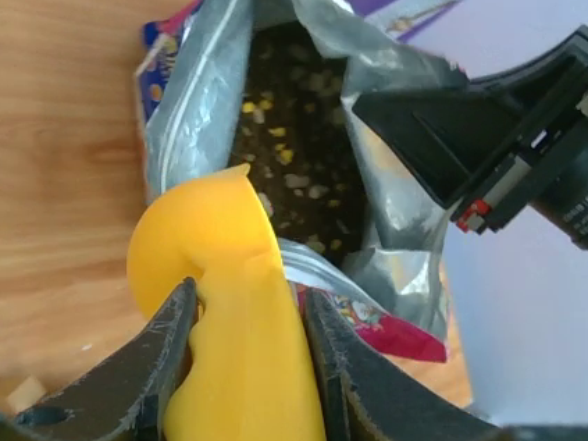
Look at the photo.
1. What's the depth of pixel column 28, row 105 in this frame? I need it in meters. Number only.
0.438
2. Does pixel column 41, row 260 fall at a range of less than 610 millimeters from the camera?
yep
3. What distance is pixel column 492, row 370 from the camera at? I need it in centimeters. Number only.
90.9
